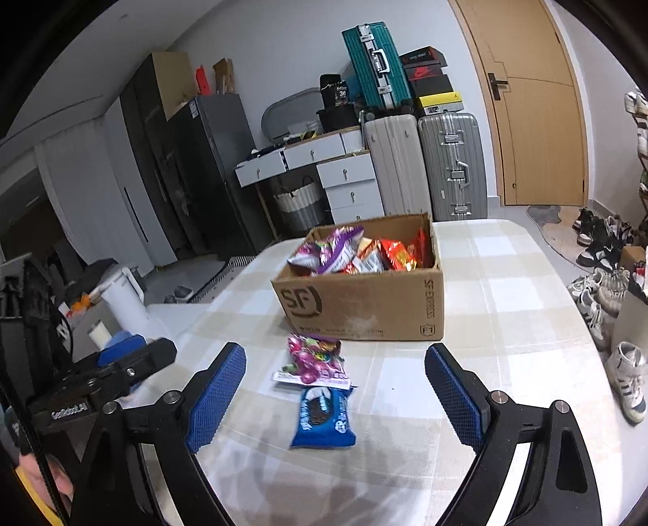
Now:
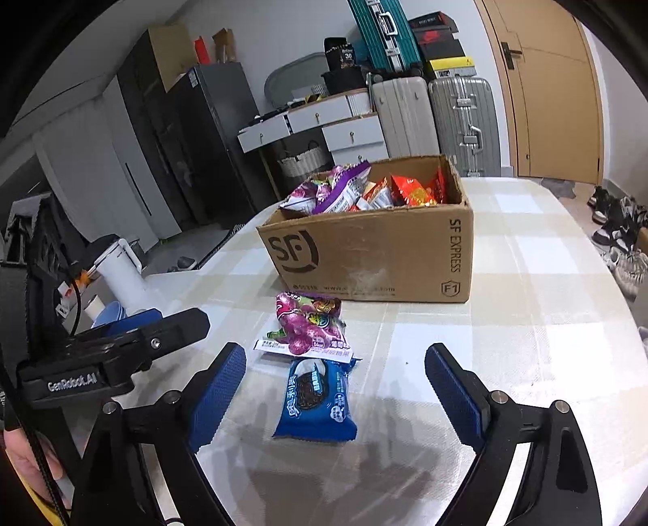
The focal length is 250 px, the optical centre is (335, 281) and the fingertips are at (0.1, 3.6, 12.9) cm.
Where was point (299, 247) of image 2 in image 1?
[306, 298]
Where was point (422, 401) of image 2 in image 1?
[409, 417]
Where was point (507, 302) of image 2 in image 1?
[475, 338]
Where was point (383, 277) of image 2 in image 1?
[374, 322]
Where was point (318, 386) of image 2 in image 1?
[325, 407]
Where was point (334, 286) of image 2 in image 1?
[334, 328]
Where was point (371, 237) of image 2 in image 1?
[364, 293]
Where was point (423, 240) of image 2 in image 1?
[404, 295]
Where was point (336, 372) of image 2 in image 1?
[338, 396]
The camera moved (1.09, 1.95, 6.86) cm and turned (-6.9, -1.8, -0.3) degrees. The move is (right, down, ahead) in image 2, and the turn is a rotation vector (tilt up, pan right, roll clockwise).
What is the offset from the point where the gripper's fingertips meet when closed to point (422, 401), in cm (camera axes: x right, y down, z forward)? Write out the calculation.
In image 1: (409, 417)
Lens distortion: too large to triangulate
Depth by eye ≈ 18.0 cm
Right of the camera ≈ 7.2 cm
Down from the camera ≈ 10.0 cm
Offset = (right, down, depth) - fingertips = (7.2, 10.0, 18.0) - (0.1, 3.6, 12.9) = (7.1, 6.4, 5.1) cm
Between the fingers? no
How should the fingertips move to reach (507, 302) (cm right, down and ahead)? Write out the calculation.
In image 1: (475, 338)
Lens distortion: too large to triangulate
Depth by eye ≈ 22.3 cm
Right of the camera ≈ 18.5 cm
Down from the camera ≈ 2.3 cm
Offset = (right, down, depth) - fingertips = (18.5, 2.3, 22.3) - (0.1, 3.6, 12.9) = (18.4, -1.3, 9.4) cm
Between the fingers? no
